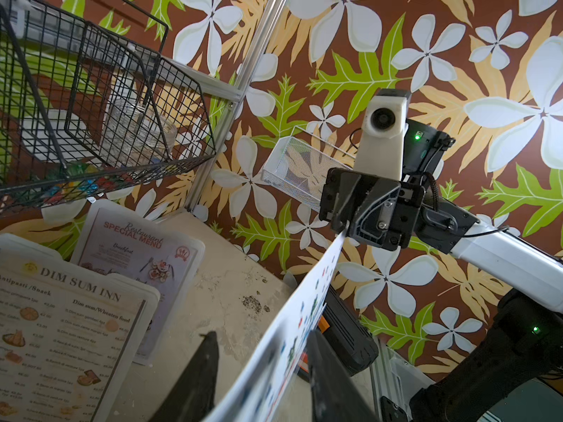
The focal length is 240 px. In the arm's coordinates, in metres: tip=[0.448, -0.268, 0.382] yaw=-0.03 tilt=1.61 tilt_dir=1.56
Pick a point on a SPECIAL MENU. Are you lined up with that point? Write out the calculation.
SPECIAL MENU: pixel (145, 255)
Where the gripper would land if it went straight down: (266, 342)
Error right in the picture: about -0.106 m
Error up in the picture: about 0.229 m
Picture right, in the arm's axes = (cos(yaw), sin(yaw)) = (cos(-0.03), sin(-0.03)) = (1.000, -0.030)
Picture up, in the arm's axes = (-sin(yaw), cos(yaw)) = (0.030, 1.000)
Move = error right * picture right + error up * picture up = -0.106 * (1.000, -0.030) + 0.229 * (0.030, 1.000) = (-0.099, 0.232) m
New position = tip + move = (0.448, -0.268) + (-0.099, 0.232) = (0.349, -0.036) m
Distance to move = sqrt((-0.099)^2 + 0.232^2) = 0.252 m
Lined up (within 0.02 m)? 0.252 >= 0.02, so no
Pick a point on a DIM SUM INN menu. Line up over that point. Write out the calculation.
DIM SUM INN menu: pixel (50, 320)
Where the gripper would land if it went straight down: (266, 342)
Error right in the picture: about -0.149 m
Error up in the picture: about 0.115 m
Picture right, in the arm's axes = (cos(yaw), sin(yaw)) = (cos(-0.03), sin(-0.03)) = (1.000, -0.030)
Picture up, in the arm's axes = (-sin(yaw), cos(yaw)) = (0.030, 1.000)
Move = error right * picture right + error up * picture up = -0.149 * (1.000, -0.030) + 0.115 * (0.030, 1.000) = (-0.146, 0.119) m
New position = tip + move = (0.448, -0.268) + (-0.146, 0.119) = (0.302, -0.149) m
Distance to move = sqrt((-0.146)^2 + 0.119^2) = 0.188 m
Lined up before the move (within 0.02 m)? 0.188 >= 0.02, so no
